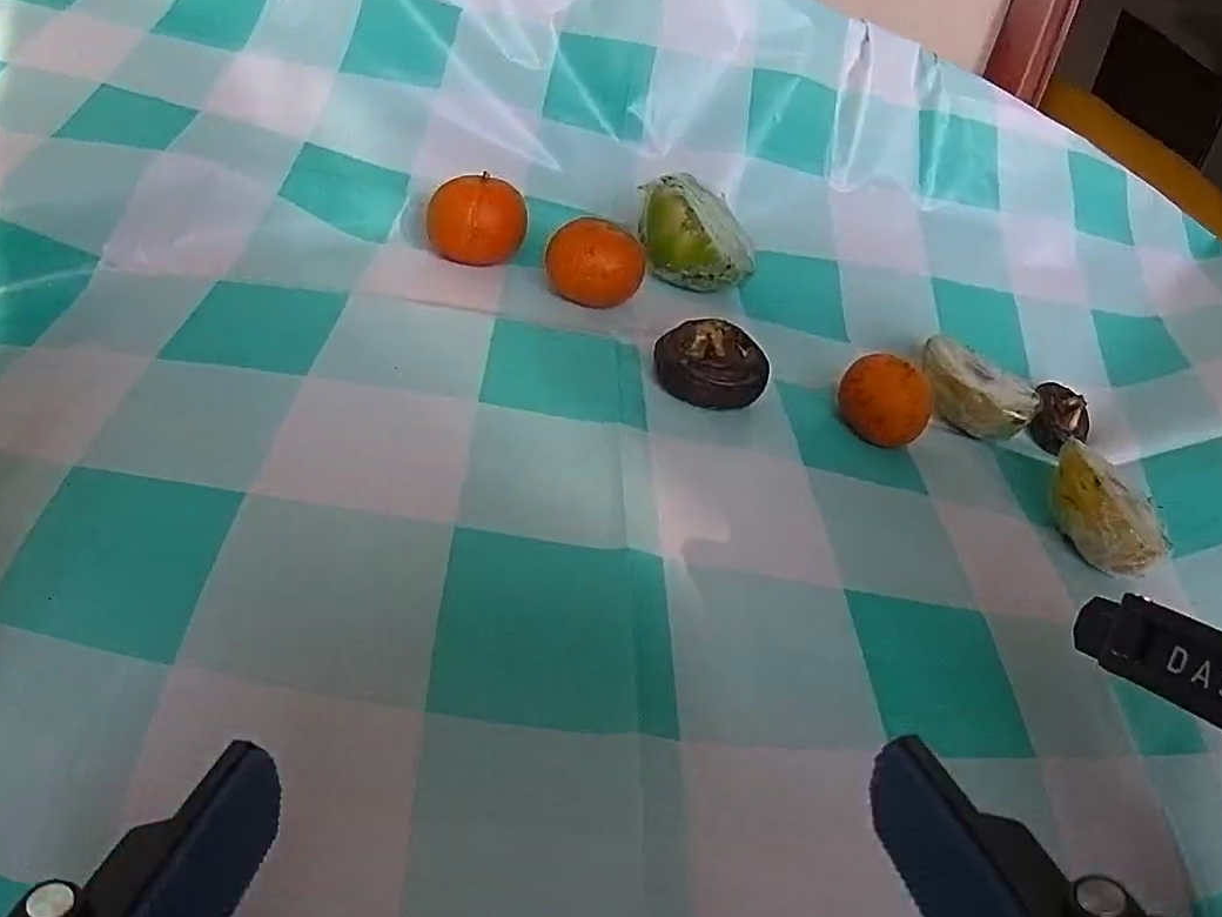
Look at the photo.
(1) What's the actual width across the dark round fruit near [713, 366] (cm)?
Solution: 4.3
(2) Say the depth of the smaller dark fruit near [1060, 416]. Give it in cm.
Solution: 30.5
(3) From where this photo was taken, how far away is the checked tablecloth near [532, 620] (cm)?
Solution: 17.3
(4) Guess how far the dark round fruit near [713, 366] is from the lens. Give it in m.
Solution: 0.247
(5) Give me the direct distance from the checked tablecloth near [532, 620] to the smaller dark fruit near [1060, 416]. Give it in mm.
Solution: 300
